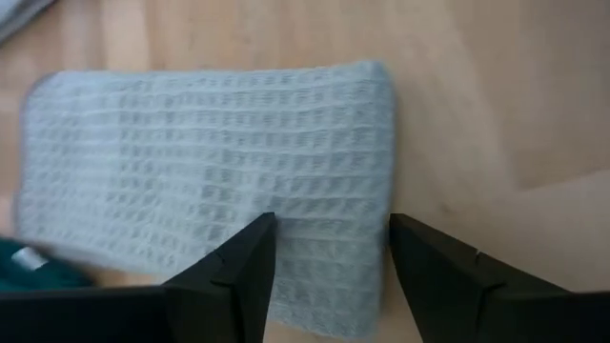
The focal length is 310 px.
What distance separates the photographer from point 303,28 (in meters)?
0.143

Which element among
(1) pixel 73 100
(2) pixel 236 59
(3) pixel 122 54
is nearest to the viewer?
(2) pixel 236 59

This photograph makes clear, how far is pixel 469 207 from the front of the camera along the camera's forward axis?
10.3 cm

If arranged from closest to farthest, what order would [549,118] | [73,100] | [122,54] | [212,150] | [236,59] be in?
[549,118] < [212,150] < [236,59] < [73,100] < [122,54]

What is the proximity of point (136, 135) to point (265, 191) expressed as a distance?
82 millimetres

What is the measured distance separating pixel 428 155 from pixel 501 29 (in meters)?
0.050

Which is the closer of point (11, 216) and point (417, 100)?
point (417, 100)

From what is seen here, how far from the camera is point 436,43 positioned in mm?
114

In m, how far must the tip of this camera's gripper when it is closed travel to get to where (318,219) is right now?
0.008

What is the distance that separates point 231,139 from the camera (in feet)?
0.434

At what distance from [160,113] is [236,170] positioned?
0.181 feet

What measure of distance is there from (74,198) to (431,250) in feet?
0.605

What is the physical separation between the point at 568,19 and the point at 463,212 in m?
0.070

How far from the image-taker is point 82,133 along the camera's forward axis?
0.570 feet

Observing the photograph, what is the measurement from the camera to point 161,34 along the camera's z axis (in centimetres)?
18.5

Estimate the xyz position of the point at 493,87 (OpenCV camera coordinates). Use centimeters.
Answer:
(6.4, -2.9, 10.4)

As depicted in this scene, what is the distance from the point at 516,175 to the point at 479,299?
0.181 feet

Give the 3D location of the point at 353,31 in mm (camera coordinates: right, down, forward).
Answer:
(20, -60, 131)

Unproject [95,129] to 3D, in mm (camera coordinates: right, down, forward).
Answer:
(-115, -25, 168)

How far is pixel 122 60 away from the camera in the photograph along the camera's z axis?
0.649ft

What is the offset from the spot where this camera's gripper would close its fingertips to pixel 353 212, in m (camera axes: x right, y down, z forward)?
(0.006, -0.005, 0.001)

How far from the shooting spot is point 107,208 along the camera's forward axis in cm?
15.8

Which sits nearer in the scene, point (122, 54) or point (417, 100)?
point (417, 100)

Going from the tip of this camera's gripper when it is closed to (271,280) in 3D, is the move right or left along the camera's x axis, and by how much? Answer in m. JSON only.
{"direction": "left", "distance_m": 0.021}

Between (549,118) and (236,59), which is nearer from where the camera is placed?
(549,118)

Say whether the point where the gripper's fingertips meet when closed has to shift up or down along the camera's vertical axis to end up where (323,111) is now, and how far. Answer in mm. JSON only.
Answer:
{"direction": "up", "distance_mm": 42}

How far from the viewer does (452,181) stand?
0.347 ft
